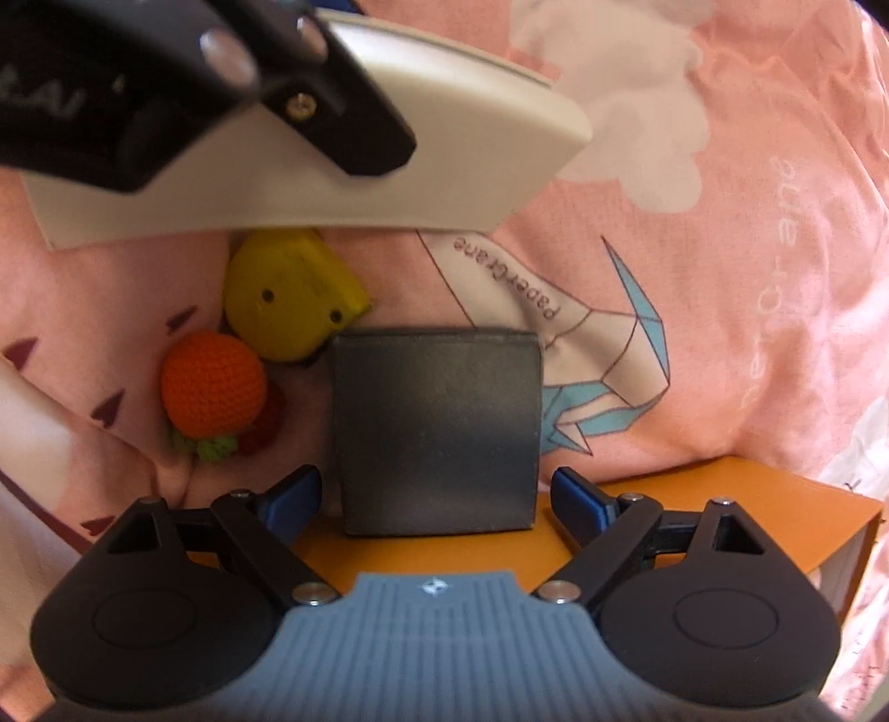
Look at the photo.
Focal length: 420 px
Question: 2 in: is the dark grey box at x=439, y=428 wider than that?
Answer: yes

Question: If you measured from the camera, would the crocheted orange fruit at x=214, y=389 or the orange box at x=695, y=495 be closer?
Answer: the crocheted orange fruit

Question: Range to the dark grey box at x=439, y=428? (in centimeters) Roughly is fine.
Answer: 14 cm

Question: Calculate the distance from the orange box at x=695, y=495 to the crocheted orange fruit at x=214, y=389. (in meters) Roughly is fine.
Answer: 0.20 m

